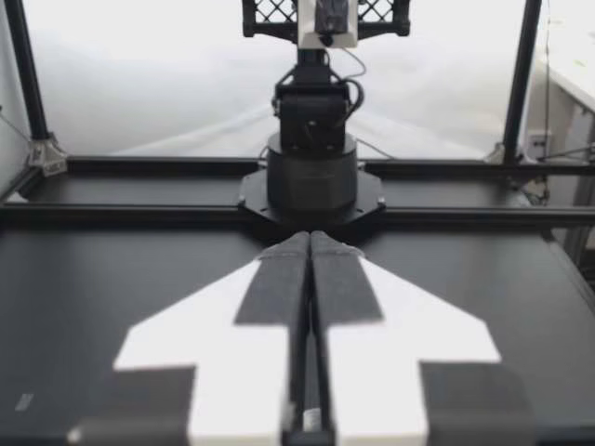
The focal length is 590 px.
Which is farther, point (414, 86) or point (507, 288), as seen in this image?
point (414, 86)

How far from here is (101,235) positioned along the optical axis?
2.437ft

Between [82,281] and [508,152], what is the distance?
2.056ft

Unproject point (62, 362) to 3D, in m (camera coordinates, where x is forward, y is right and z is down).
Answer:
(0.540, -0.231, 0.131)

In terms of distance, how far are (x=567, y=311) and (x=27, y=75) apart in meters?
0.781

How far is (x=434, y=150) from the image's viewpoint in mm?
953

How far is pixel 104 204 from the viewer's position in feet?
2.573

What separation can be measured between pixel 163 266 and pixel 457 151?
0.511 metres

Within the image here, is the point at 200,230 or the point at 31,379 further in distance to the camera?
the point at 200,230

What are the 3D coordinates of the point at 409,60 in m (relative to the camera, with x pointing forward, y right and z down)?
(0.892, 0.141, -0.240)

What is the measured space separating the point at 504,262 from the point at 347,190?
20.8 centimetres

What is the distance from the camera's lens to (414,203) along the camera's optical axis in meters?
0.814

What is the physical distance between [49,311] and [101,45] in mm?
474

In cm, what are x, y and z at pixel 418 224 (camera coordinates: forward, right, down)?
(76.5, 13.2, 0.6)

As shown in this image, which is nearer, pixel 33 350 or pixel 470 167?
pixel 33 350

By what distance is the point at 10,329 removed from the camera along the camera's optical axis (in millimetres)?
583

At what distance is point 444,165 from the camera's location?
2.938ft

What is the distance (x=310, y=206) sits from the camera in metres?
0.737

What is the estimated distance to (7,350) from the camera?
55.5cm

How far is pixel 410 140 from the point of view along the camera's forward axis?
3.109ft

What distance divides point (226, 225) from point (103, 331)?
0.761 feet
